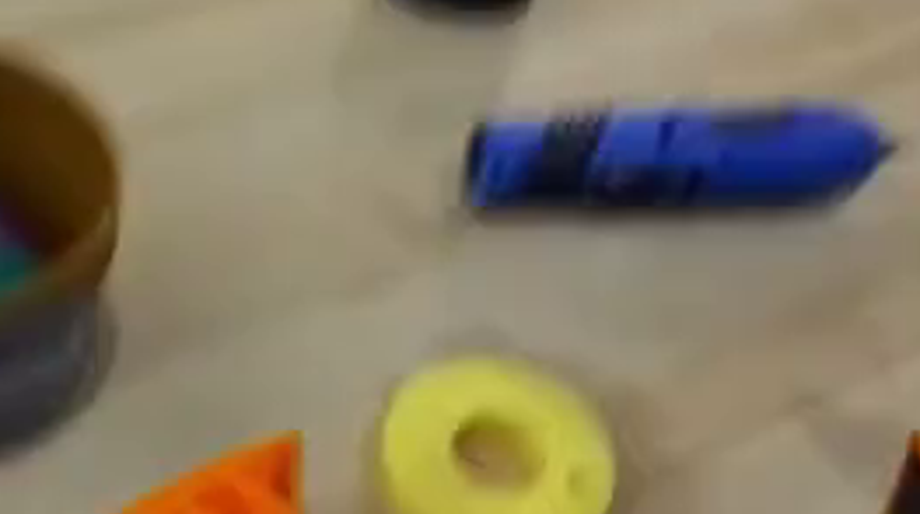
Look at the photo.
Prompt: What's the grasp width for the blue screwdriver? Answer in centimetres. A rough figure will do.
Response: For the blue screwdriver, the width is 4 cm.

Prompt: At what distance from the camera does the blue screwdriver appear? Answer in centimetres. A rough figure will do.
Response: Looking through the camera, the blue screwdriver is about 58 cm away.

